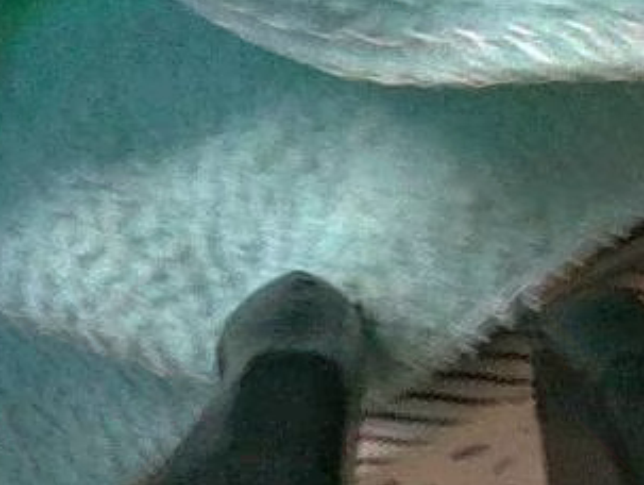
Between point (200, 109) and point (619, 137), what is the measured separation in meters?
0.04

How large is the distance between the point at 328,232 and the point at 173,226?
0.02 m

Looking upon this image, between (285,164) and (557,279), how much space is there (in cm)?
3.2

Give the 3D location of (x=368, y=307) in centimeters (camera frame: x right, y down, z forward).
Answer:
(0.5, 0.7, 9.5)

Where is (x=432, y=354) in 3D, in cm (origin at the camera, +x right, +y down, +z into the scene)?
(1.3, 1.3, 9.8)

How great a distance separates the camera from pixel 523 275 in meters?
0.09

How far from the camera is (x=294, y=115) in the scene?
9.2 centimetres

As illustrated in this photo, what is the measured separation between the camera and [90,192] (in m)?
0.09

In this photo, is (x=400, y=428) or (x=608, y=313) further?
(x=400, y=428)

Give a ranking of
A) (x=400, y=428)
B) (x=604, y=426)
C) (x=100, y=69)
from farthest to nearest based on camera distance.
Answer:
(x=400, y=428)
(x=100, y=69)
(x=604, y=426)

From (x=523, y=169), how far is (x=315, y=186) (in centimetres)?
2.2

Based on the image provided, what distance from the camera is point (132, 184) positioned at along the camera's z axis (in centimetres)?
9.4

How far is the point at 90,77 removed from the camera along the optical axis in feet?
0.30

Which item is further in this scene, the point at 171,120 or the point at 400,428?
the point at 400,428

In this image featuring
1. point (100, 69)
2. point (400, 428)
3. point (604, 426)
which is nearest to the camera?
point (604, 426)

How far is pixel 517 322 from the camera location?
98mm

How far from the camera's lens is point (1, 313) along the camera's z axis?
0.10m

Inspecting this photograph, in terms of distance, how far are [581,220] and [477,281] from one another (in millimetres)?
13

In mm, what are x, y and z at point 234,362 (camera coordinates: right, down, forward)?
(-9, 12, 90)

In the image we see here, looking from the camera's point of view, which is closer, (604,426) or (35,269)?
(604,426)

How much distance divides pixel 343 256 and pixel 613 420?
3.5 centimetres

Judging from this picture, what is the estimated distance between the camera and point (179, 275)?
0.10 meters

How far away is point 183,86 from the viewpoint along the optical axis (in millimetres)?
92
